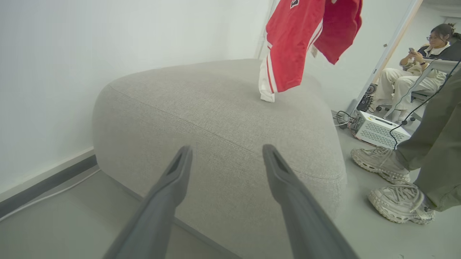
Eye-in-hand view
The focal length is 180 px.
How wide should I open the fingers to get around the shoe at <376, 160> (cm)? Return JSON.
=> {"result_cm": 14.4}
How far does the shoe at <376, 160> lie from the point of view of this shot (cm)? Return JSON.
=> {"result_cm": 90.5}
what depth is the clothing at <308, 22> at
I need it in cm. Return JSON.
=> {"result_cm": 28.4}
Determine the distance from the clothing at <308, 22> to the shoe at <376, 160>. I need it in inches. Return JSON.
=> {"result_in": 37.3}
